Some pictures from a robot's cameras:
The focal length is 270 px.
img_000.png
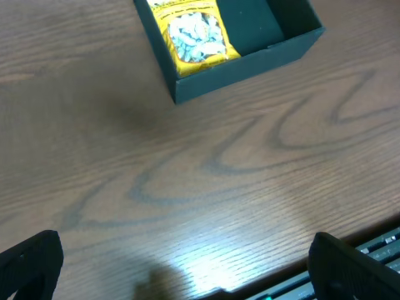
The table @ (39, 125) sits 36.5 cm from the camera.
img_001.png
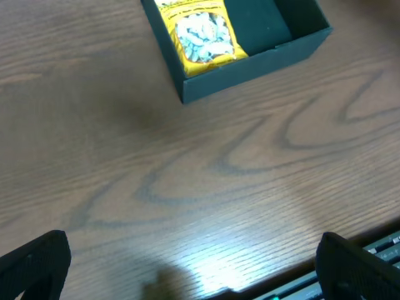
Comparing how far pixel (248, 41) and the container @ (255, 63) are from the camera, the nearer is the container @ (255, 63).
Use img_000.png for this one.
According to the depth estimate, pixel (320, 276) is 9.0 cm from the camera.
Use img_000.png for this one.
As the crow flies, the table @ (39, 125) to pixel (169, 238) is 23.9 cm.
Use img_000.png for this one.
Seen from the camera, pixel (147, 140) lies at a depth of 37.4 cm.
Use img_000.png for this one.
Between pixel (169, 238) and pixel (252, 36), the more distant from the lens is pixel (252, 36).
